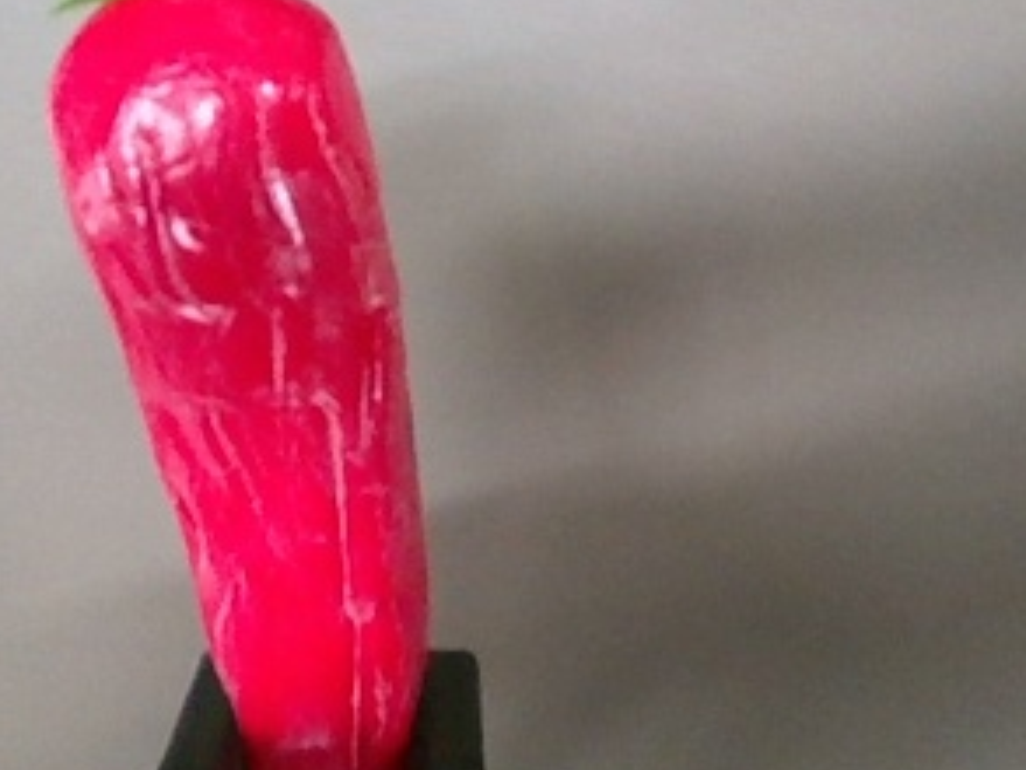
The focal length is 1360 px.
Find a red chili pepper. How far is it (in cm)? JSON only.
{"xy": [218, 169], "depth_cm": 11.0}
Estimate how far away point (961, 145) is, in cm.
23.9
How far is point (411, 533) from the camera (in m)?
0.126
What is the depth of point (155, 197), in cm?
11.1
